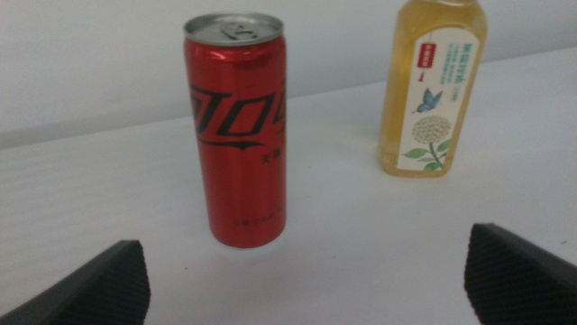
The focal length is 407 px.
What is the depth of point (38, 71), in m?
0.428
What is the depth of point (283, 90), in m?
0.235
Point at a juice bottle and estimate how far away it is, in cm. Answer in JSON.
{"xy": [430, 90], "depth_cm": 30.2}
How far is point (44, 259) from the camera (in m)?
0.288
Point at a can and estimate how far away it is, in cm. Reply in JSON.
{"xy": [238, 135], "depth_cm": 23.1}
